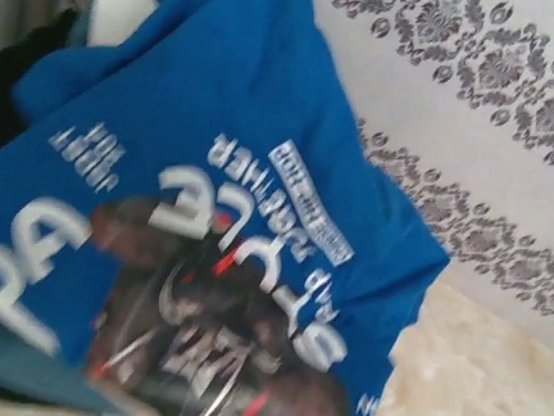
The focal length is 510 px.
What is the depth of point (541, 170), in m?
0.423
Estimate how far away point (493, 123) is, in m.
0.403
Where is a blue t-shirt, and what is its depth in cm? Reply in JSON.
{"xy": [187, 231], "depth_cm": 24.6}
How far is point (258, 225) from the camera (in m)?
0.278
